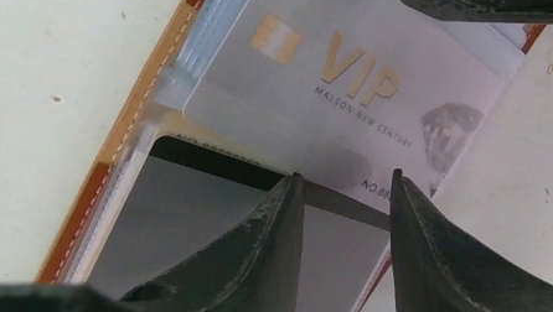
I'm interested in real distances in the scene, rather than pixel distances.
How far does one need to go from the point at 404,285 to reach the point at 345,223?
5.8cm

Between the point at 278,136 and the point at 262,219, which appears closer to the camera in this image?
the point at 262,219

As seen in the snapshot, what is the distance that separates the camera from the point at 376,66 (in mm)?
139

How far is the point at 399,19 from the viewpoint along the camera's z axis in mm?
136

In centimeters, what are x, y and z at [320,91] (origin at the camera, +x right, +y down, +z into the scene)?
(1.2, -1.7, 13.7)

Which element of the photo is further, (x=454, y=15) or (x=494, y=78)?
(x=494, y=78)

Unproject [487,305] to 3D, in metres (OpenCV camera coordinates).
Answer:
(0.026, 0.018, 0.063)

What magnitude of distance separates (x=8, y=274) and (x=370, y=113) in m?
0.10

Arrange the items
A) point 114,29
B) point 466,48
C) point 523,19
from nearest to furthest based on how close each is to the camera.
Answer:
point 523,19 → point 114,29 → point 466,48

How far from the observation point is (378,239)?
17.2 centimetres

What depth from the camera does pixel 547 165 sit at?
0.666 feet

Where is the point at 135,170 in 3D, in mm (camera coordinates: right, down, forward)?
(-33, 3, 135)

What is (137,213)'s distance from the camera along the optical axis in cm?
13.8

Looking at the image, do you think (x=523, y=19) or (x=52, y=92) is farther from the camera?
(x=52, y=92)

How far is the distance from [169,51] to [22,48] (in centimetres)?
3.0

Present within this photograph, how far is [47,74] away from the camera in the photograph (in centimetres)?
12.5

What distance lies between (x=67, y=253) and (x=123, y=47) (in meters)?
0.06

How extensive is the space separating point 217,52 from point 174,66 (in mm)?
12

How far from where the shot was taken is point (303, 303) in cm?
17.4

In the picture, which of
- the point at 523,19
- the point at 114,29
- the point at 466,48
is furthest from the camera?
the point at 466,48

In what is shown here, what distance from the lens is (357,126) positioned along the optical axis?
14.6cm

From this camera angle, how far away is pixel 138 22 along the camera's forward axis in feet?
0.41

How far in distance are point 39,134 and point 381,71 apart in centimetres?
8.4
